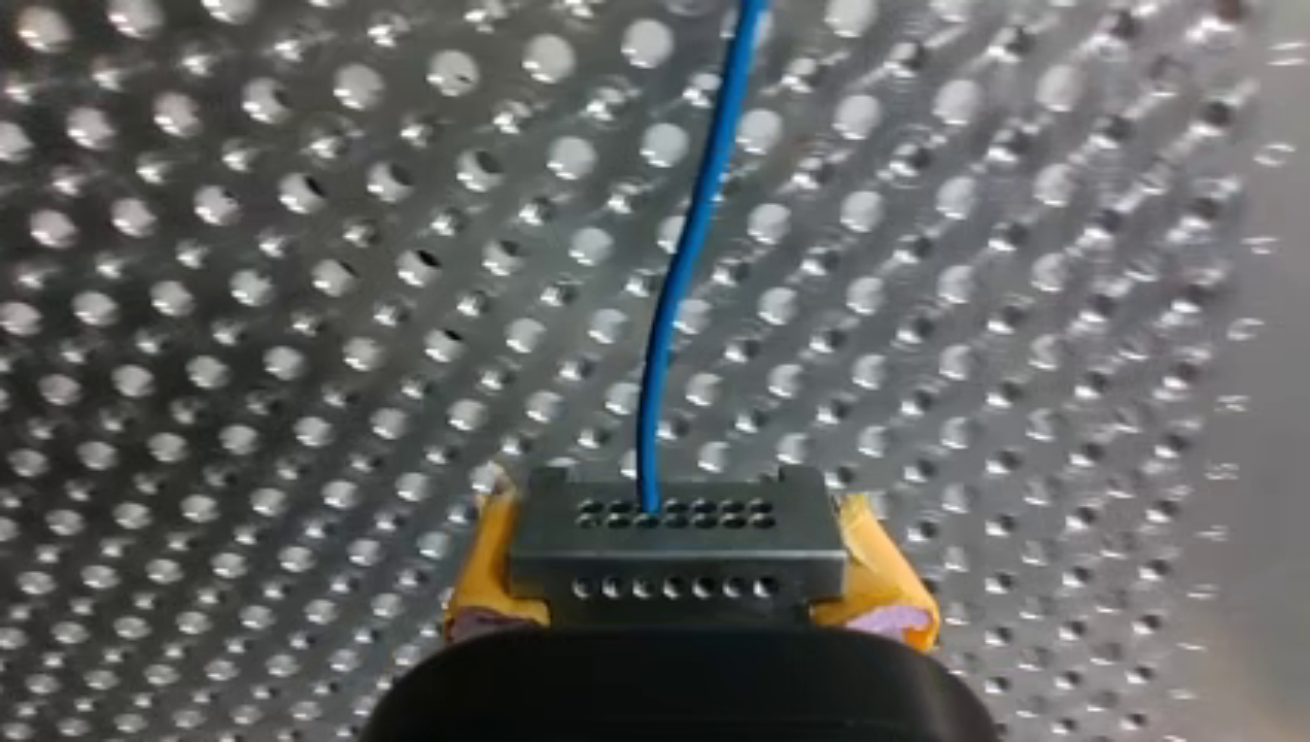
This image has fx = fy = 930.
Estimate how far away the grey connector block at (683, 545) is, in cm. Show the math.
Physical size ≈ 4.4 cm
Endpoints: (510, 548), (841, 544)
Size in the image = √((841 − 510)² + (548 − 544)²) = 331 px
Distance from the camera = focal length × physical size / size in the image = 930 × 4.4 / 331 = 12.4 cm
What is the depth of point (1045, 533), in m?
0.24
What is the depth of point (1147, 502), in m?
0.24
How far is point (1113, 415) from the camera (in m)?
0.22
